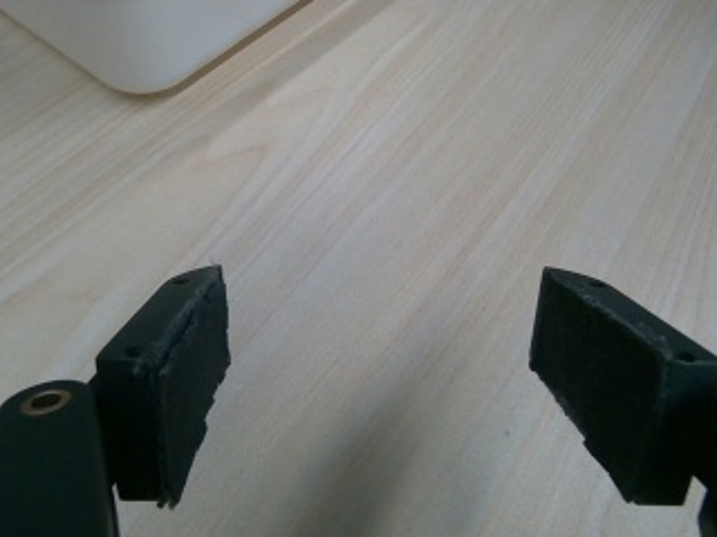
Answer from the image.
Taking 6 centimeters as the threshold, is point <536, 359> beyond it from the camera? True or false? true
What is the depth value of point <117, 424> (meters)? 0.067 meters
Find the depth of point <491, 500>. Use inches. 5.2 inches
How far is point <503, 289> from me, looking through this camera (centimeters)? 16.5 centimeters
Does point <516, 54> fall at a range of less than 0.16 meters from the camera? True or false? false
